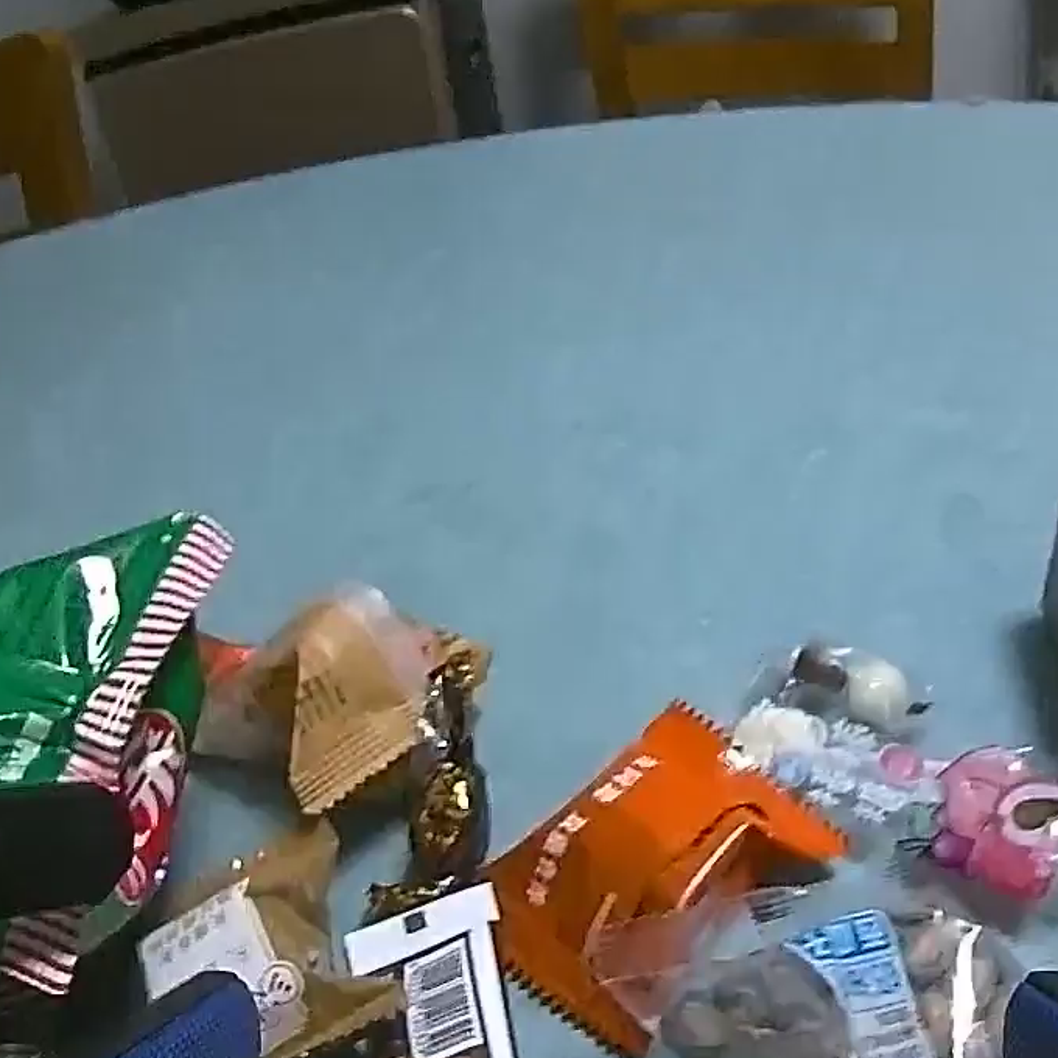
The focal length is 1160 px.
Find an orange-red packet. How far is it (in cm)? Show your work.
Position in the image: (676, 828)
Edges: (534, 992), (754, 771)
Apparent size = sqrt((754 - 534)**2 + (992 - 771)**2) = 312 px
True size ~ 6.4 cm
Depth = focal length * true size / apparent size = 1160 * 6.4 / 312 = 23.8 cm
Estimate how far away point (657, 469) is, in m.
0.367
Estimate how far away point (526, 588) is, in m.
0.330
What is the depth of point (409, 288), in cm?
49.7
